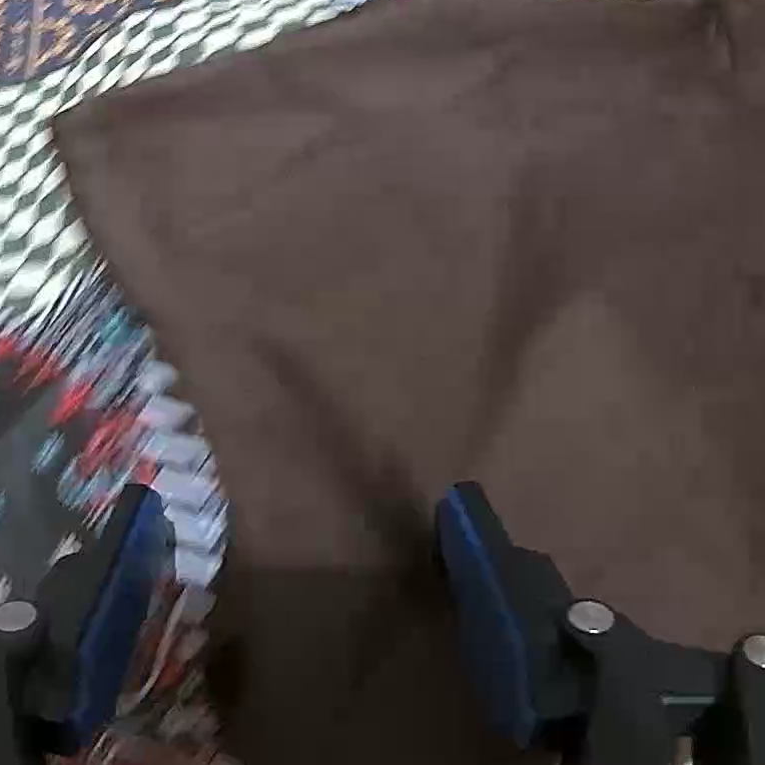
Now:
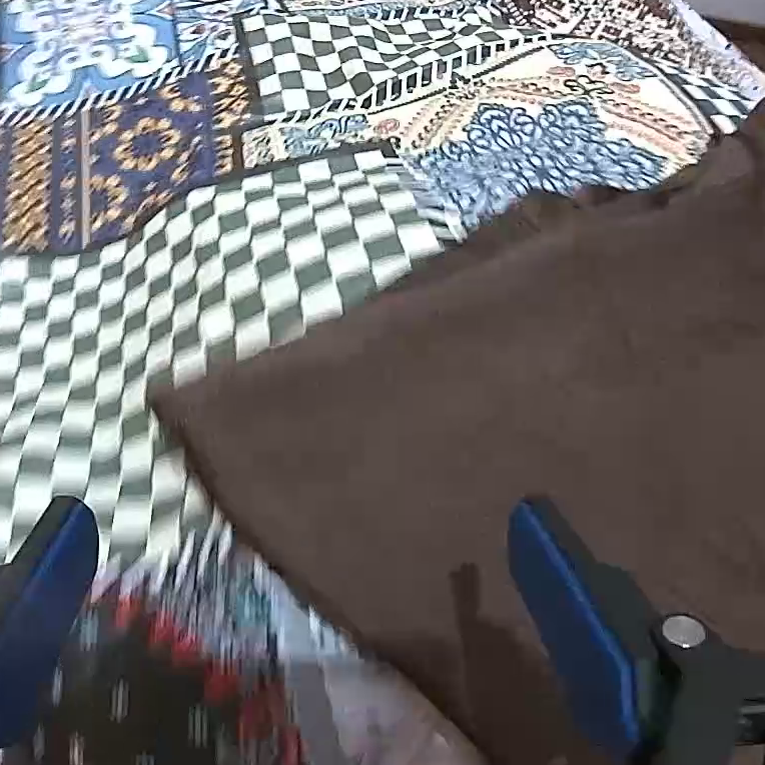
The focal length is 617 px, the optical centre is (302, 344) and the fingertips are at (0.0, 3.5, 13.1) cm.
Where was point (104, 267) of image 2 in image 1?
[45, 90]
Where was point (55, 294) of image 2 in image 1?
out of view
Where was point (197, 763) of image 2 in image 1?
[40, 492]
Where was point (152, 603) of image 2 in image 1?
[28, 339]
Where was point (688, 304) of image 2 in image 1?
[599, 90]
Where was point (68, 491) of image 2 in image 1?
out of view
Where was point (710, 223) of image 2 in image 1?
[636, 31]
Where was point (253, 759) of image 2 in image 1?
[97, 486]
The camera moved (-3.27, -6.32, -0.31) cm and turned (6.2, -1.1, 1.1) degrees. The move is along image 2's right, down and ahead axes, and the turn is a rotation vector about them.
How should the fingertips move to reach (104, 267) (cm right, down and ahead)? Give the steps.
Same point in image 1: (45, 90)
Lens distortion: too large to triangulate
Depth ≈ 31.8 cm
Right of the camera ≈ -10.7 cm
Down from the camera ≈ -4.1 cm
From the fingertips = (right, down, depth) - fingertips = (-10.7, -4.1, 31.8) - (0.0, 3.5, 13.1) = (-10.7, -7.6, 18.7) cm
Between the fingers? no
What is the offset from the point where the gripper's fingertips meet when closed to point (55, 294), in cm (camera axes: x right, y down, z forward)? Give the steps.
Same point in image 1: out of view, so can't triangulate
Depth ≈ 31.1 cm
Right of the camera ≈ -13.3 cm
Down from the camera ≈ -2.6 cm
From the fingertips = (right, down, depth) - fingertips = (-13.3, -2.6, 31.1) - (0.0, 3.5, 13.1) = (-13.3, -6.1, 18.0) cm
Between the fingers? no
